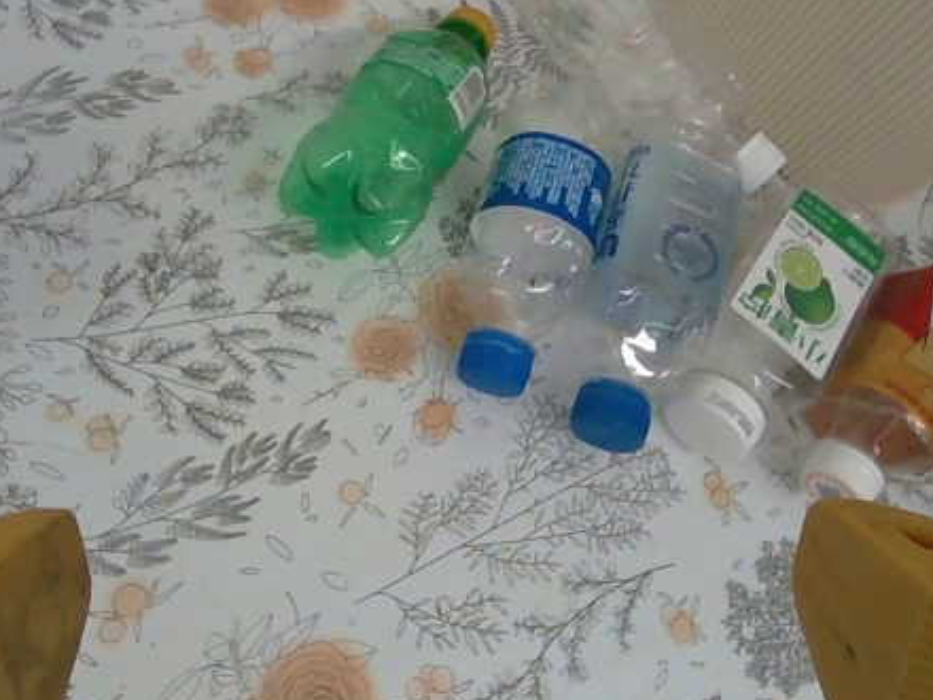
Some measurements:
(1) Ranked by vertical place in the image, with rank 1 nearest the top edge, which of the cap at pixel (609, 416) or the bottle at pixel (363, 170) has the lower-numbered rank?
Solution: the bottle
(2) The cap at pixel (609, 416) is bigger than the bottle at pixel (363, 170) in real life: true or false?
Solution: false
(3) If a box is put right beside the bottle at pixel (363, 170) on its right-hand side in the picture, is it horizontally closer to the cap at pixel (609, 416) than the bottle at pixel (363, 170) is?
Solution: yes
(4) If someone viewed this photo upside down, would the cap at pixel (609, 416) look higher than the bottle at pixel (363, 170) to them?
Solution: yes
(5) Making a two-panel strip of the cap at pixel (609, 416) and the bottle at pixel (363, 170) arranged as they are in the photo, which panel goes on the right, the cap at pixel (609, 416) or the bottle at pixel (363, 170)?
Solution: the cap
